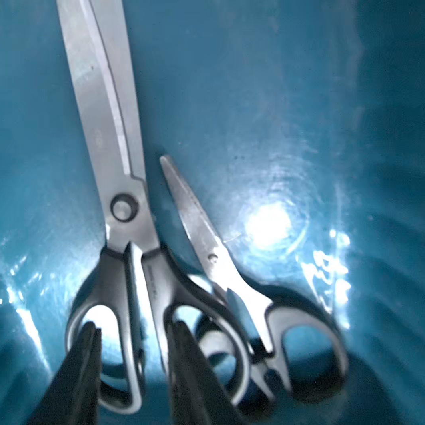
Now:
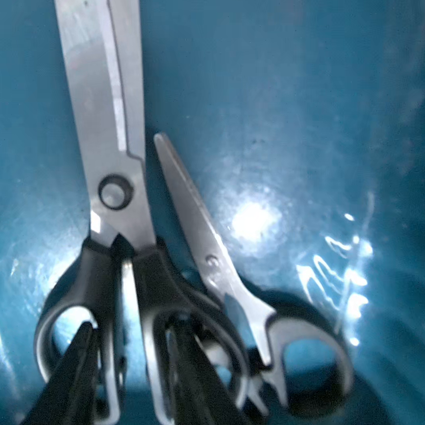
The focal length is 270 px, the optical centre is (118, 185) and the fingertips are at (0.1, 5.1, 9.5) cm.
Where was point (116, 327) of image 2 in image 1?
[133, 324]
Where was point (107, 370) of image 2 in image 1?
[128, 364]
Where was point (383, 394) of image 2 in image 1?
[378, 371]
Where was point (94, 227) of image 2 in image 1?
[109, 237]
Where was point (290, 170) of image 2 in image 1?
[269, 179]
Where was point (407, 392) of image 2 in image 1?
[395, 366]
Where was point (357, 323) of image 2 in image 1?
[345, 307]
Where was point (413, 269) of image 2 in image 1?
[383, 255]
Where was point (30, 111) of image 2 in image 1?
[55, 149]
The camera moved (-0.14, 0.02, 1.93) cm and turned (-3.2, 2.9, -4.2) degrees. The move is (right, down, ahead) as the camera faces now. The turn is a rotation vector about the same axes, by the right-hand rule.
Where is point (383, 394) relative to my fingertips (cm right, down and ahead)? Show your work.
Match in image 1: (378, 371)
Lens distortion: small
With the camera's turn undone = (378, 371) rotated by (3.2, -2.9, 4.2) degrees = (332, 359)
Shift in x = 332 - 383 = -51 px
Pixels from centre = 332 - 118 = 214 px
Depth = (focal length * move right - pixels from centre * move ahead) / shift = (270 * (-0.14) - 214 * 1.93) / (-51) = (-37.8 - 413.02) / (-51) = -450.82 / (-51) = 8.8 cm
Right of the camera: about 8.7 cm
Down from the camera: about 6.5 cm
Offset = (right, down, depth) - fingertips = (8.7, 6.5, 8.8) - (0.1, 5.1, 9.5) = (8.6, 1.4, -0.7) cm
Between the fingers? no
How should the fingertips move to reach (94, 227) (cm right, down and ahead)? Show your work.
Match in image 1: (109, 237)
Lens distortion: small
With the camera's turn undone = (109, 237) rotated by (3.2, -2.9, 4.2) degrees = (92, 220)
Shift in y = 220 - 227 = -7 px, too small to triangulate
Depth: about 8.0 cm
Right of the camera = (x - centre x) * depth / focal length = (94 - 118) * 8.0 / 270 = -0.7 cm
Down from the camera = (y - centre y) * depth / focal length = (227 - 185) * 8.0 / 270 = 1.2 cm
Offset = (right, down, depth) - fingertips = (-0.7, 1.2, 8.0) - (0.1, 5.1, 9.5) = (-0.8, -3.9, -1.5) cm
Between the fingers? no
